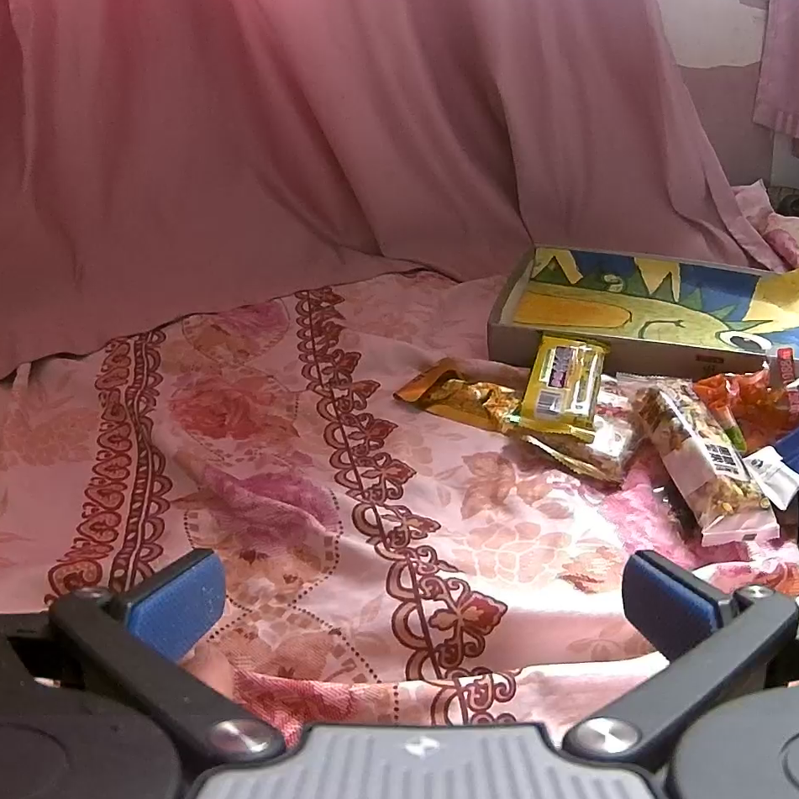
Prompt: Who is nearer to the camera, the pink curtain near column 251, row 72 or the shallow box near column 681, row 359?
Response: shallow box

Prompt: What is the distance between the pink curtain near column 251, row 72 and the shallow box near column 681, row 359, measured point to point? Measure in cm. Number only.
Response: 55.4

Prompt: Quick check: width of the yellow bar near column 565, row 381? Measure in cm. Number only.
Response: 5.3

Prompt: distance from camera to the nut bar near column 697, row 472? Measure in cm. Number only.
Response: 36.1

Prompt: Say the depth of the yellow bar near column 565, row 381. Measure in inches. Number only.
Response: 17.6

